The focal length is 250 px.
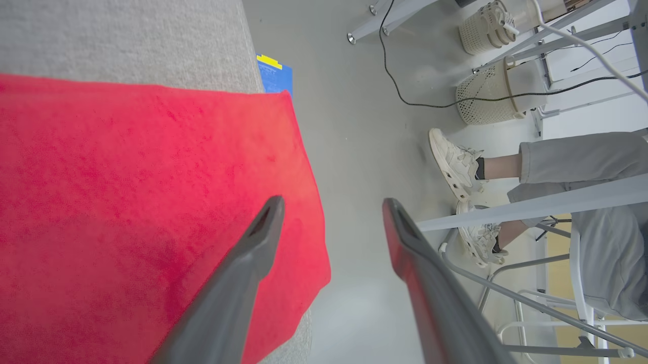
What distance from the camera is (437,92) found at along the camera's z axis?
1307 millimetres

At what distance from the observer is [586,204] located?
532 mm

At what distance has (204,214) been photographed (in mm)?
139
